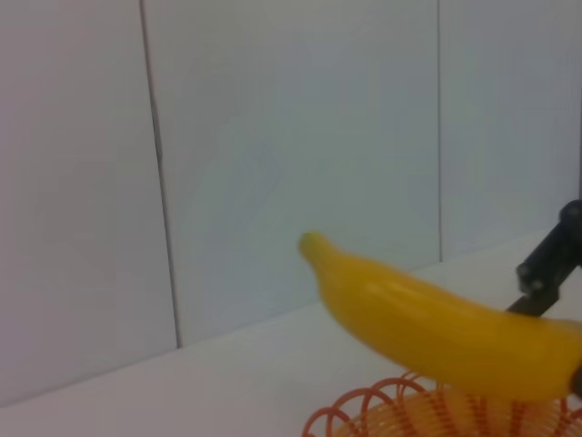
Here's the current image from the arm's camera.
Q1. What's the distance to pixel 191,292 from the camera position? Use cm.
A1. Roughly 52.2 cm.

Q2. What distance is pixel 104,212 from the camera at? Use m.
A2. It's 0.460 m away.

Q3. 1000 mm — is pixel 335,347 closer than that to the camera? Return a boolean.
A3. true

